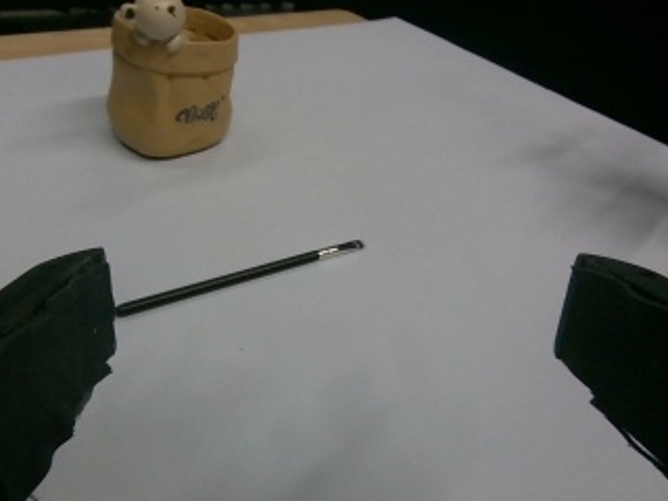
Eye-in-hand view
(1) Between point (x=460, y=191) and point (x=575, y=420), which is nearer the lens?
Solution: Point (x=575, y=420)
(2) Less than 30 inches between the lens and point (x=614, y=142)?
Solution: Yes
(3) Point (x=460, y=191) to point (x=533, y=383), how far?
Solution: About 7 inches
